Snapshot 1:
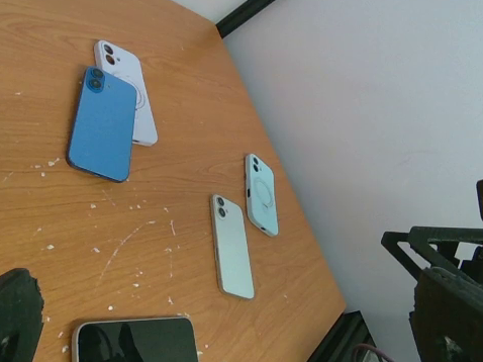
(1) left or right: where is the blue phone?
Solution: Left.
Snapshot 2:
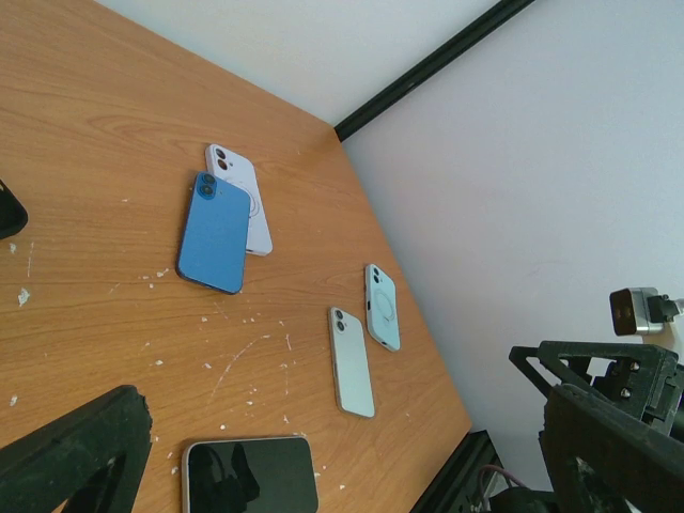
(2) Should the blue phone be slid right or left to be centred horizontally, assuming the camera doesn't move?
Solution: Right.
